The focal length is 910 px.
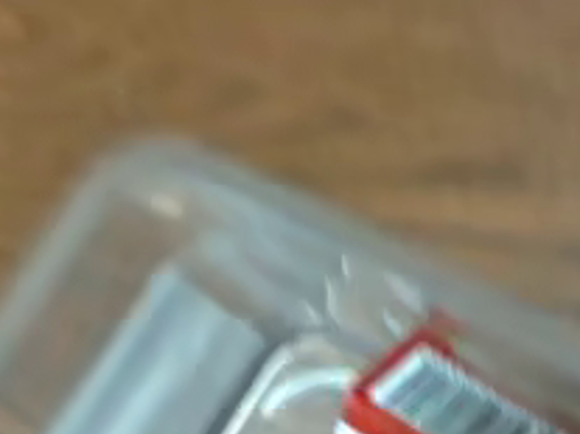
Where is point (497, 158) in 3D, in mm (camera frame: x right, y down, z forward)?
(55, -16, 255)

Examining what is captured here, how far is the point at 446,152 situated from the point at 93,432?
0.130 meters

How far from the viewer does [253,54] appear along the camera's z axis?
0.291 metres

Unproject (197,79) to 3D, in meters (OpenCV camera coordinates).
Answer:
(-0.030, -0.044, 0.295)

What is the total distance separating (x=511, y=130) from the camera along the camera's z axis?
25.7 centimetres

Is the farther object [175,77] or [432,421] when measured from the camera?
[175,77]

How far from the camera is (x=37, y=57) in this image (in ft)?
1.051

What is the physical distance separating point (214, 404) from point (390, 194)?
0.253 ft

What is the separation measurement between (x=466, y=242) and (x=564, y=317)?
0.032 metres

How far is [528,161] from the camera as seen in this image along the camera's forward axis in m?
0.252

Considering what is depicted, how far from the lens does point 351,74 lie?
278mm

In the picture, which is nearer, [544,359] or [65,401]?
[544,359]

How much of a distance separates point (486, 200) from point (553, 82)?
0.122ft

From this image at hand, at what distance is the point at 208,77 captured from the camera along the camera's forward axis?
0.964 ft

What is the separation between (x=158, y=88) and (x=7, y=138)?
0.059m

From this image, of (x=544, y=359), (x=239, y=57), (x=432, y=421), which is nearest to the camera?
(x=432, y=421)

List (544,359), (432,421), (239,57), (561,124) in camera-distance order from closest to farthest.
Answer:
(432,421), (544,359), (561,124), (239,57)

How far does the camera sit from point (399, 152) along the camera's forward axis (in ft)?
0.868

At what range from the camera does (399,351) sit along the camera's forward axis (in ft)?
0.683

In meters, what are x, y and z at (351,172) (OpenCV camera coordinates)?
(0.017, -0.013, 0.267)

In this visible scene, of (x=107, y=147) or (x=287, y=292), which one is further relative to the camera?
(x=107, y=147)

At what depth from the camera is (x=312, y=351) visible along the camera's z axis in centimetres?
25.1

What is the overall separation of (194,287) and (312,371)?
0.045m
